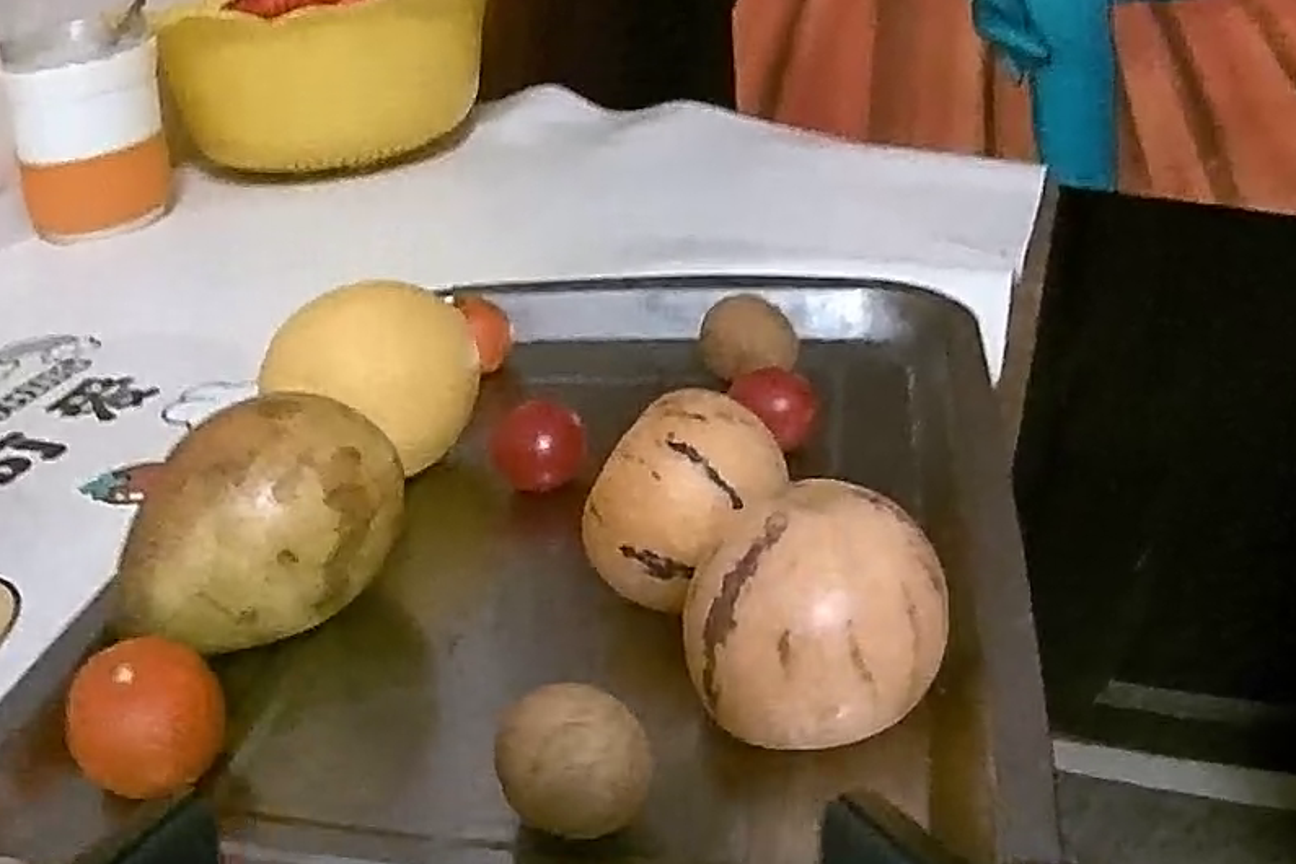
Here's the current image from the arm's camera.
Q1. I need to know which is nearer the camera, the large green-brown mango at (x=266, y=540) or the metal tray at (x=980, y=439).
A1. The large green-brown mango.

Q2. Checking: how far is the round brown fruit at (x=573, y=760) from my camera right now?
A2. 20.2 centimetres.

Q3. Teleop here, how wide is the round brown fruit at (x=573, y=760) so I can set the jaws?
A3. 2.7 centimetres.

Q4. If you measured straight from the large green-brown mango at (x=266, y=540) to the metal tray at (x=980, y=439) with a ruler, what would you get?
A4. 17.6 centimetres.

